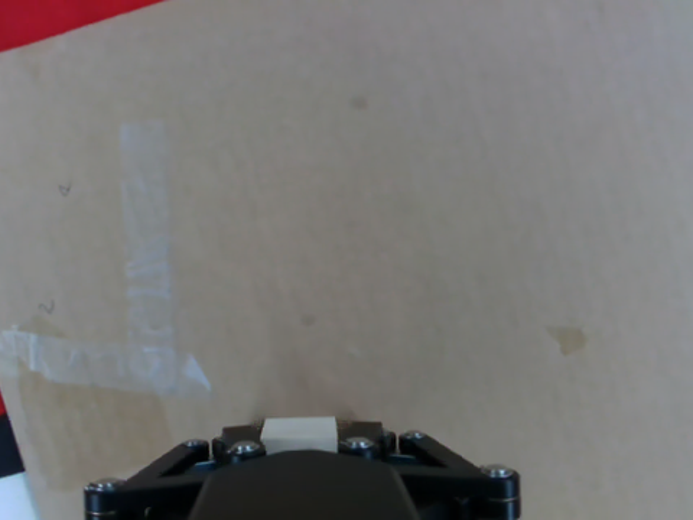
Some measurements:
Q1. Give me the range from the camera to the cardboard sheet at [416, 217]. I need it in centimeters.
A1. approx. 28.1 cm

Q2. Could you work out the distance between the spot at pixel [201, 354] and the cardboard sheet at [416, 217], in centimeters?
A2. approx. 11.0 cm

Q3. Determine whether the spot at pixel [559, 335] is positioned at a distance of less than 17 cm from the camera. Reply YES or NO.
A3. NO

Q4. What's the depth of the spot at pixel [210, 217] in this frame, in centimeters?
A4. approx. 27.8 cm

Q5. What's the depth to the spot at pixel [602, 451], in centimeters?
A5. approx. 28.6 cm

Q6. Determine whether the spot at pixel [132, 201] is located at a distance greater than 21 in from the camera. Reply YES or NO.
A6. NO

